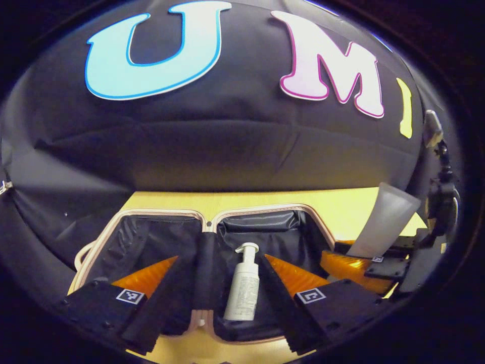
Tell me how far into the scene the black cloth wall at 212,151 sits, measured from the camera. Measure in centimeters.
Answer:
Around 36 cm
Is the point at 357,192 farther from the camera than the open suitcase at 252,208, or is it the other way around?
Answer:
The point at 357,192
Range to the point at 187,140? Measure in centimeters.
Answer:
Around 32 cm
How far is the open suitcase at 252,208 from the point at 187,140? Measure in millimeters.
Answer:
Around 218 mm
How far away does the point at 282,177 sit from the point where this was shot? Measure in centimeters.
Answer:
Around 46 cm
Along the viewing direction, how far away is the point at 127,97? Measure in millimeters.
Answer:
Around 205 mm
